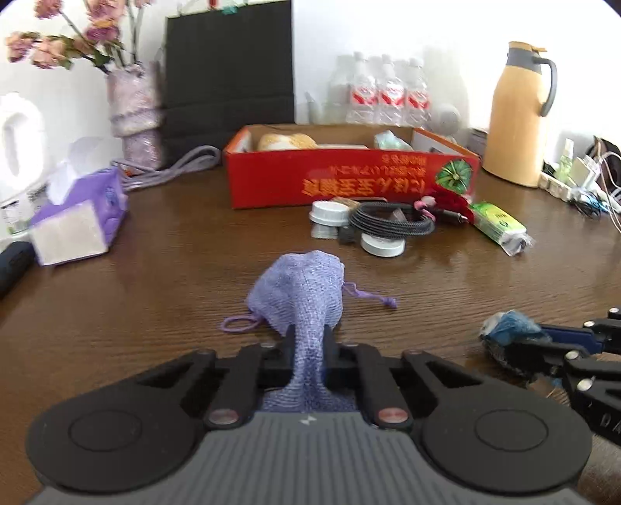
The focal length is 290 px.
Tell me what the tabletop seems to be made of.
It seems to be made of dark brown wood or a wood-look material.
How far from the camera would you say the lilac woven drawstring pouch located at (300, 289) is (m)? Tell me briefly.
0.145 metres, roughly.
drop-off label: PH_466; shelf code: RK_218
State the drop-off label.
The drop-off label is PH_466.
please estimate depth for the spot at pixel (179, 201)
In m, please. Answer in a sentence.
It's about 0.376 metres away.
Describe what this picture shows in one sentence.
A black gripper holds a small lilac pouch over a brown table cluttered with a red box, bottles, a coiled cable, a vase of flowers and other household items.
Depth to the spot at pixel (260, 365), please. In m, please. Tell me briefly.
Close to 0.083 metres.
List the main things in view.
Gripper, lilac pouch, red box, water bottles, yellow-orange jug, flower vase, black bag, tissue pack, coiled cable
